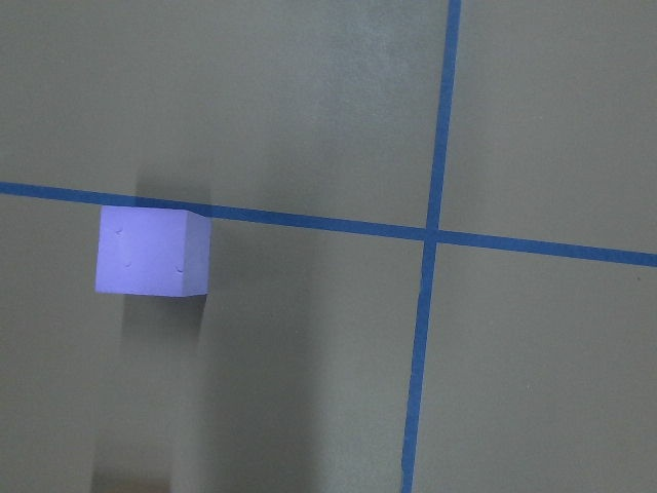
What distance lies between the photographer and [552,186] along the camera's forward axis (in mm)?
382

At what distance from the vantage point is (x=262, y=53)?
396mm

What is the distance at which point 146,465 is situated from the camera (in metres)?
0.377

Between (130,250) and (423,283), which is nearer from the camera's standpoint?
(130,250)

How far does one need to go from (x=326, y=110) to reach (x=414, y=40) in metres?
0.093

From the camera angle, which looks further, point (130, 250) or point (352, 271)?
point (352, 271)

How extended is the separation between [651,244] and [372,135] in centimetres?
24.0

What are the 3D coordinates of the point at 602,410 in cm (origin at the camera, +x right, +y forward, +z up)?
(21.5, 37.1, -13.0)

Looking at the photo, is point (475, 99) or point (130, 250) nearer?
point (130, 250)

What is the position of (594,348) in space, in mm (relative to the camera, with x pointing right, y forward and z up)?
(211, 374, -82)

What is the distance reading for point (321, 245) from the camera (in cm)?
38.5

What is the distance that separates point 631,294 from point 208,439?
0.356 metres

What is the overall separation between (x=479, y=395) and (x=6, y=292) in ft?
1.290

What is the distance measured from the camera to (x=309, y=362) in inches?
14.93

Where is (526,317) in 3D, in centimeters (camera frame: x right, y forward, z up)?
(15.7, 37.7, -5.8)

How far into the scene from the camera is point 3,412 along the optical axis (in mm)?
382

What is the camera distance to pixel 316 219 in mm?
386

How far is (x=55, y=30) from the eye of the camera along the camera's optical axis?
40.1 centimetres

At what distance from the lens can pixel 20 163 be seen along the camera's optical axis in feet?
1.297

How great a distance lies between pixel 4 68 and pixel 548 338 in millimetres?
504

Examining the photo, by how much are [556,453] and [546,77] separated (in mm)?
301
